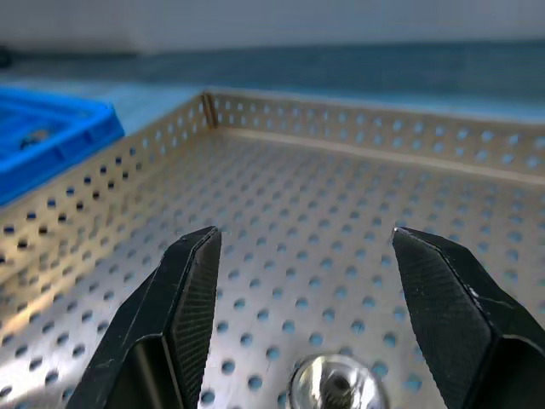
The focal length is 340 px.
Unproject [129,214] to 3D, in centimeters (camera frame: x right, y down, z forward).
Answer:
(-10.5, 0.3, 24.6)

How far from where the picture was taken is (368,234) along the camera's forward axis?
0.197 meters

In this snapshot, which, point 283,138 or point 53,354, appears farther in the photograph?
point 283,138

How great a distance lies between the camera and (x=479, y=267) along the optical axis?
0.239ft

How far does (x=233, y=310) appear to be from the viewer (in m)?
0.171

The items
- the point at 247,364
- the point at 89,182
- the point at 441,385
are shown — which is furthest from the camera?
the point at 89,182

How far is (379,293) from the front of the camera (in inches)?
6.54

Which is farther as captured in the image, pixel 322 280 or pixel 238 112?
pixel 238 112

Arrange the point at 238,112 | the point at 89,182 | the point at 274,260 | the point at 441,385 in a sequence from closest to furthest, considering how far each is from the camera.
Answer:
the point at 441,385 → the point at 274,260 → the point at 89,182 → the point at 238,112

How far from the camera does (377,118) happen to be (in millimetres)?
254

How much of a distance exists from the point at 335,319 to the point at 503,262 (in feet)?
0.297

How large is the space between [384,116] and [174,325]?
23.3 cm

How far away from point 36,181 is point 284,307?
190 mm

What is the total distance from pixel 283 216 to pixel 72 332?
13.4 cm

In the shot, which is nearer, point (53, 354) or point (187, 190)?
point (53, 354)

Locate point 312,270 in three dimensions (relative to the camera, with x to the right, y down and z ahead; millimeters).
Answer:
(22, 33, 183)

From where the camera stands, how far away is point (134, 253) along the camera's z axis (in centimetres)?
21.5

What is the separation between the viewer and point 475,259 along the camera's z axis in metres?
0.075

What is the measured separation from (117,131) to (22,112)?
0.153 metres

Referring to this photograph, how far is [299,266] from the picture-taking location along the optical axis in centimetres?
18.6

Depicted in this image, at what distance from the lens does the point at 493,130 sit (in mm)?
217

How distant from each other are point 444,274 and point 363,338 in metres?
0.087

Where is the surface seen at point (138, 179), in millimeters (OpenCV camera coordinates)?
(-111, -25, 280)
